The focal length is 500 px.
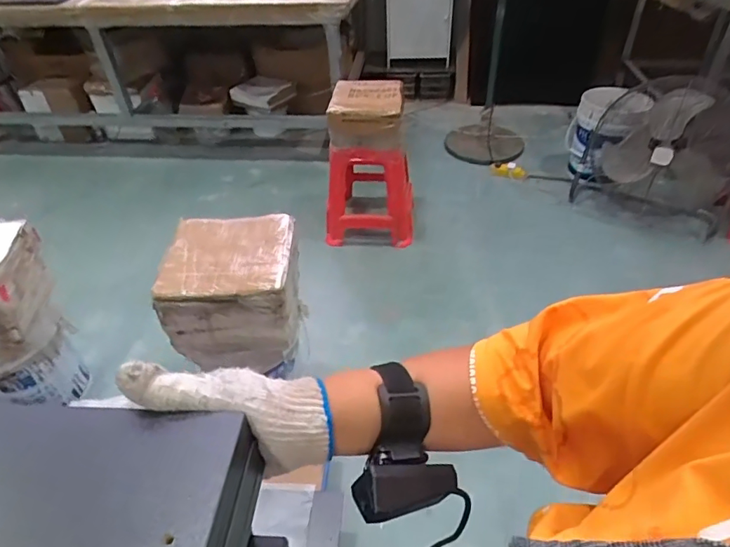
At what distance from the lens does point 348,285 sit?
211.7 centimetres

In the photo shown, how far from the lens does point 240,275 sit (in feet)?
3.943

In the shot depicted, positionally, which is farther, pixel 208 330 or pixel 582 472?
pixel 208 330

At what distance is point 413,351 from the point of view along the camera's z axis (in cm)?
209.5

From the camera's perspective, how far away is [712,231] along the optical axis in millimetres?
2248

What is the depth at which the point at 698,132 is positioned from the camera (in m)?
2.222

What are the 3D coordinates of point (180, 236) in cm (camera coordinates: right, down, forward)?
(-48.3, -9.6, 129.7)

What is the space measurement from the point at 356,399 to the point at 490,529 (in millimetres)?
1184

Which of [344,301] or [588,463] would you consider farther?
[344,301]

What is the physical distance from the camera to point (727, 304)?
0.805 feet

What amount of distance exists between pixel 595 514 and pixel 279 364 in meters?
1.212

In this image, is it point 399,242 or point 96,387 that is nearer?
point 96,387

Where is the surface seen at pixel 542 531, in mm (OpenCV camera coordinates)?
(108, 158, 303)

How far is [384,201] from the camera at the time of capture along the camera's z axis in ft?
9.298

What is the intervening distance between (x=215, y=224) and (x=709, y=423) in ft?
4.253

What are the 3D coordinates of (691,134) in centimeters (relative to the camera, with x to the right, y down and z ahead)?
(141.8, -60.2, 215.4)

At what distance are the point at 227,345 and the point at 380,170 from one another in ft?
5.089

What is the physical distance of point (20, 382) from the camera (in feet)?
4.747

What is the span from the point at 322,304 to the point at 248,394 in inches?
68.30

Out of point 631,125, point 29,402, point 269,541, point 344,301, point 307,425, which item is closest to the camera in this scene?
point 307,425

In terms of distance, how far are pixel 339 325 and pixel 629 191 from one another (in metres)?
1.585

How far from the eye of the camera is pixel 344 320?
2.048 m

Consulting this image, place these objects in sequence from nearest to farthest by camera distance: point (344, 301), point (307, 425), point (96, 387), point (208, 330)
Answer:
point (307, 425) → point (208, 330) → point (96, 387) → point (344, 301)
